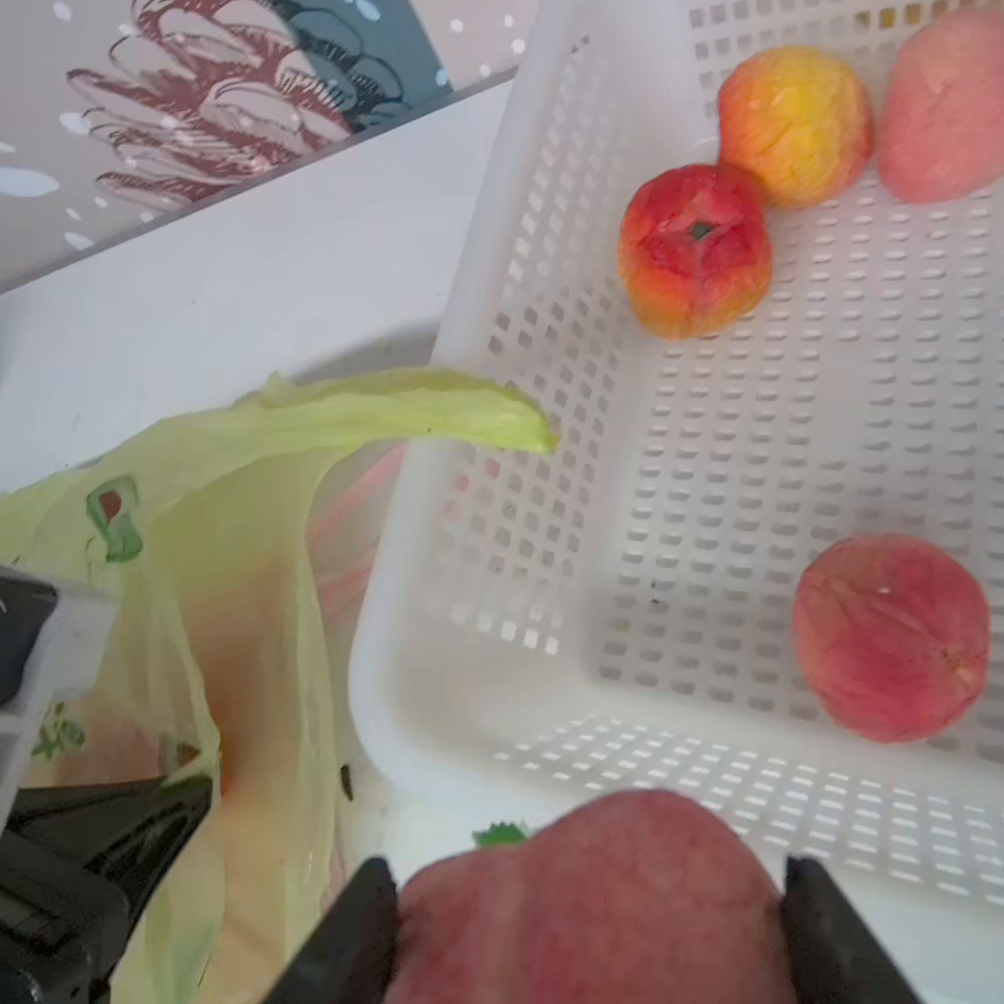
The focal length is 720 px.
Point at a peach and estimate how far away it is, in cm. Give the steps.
Location: (797, 105)
Opposite edges: (719, 129), (872, 125)
Size in the image = √((872 - 719)² + (129 - 125)²) = 153 px
Real size ≈ 6.4 cm
Distance = focal length × real size / size in the image = 720 × 6.4 / 153 = 30.1 cm
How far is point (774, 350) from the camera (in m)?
0.326
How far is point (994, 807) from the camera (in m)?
0.242
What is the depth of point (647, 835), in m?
0.086
